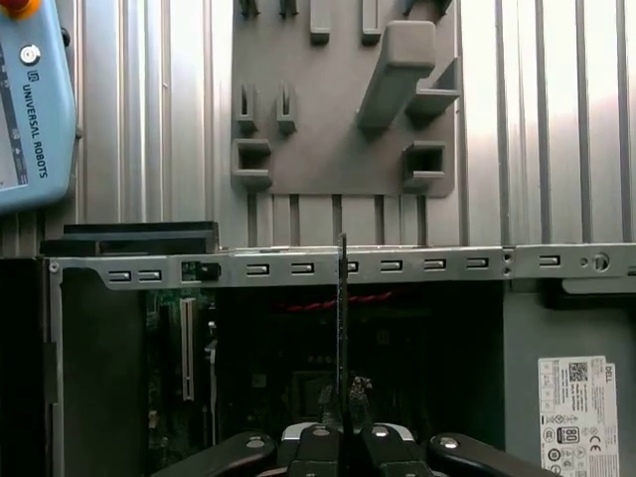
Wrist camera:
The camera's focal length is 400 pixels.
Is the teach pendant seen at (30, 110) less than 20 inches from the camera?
yes
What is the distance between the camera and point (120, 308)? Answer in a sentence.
It's 12.4 inches away.
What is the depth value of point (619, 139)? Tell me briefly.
Roughly 14.6 inches from the viewpoint.
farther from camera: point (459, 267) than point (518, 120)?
no
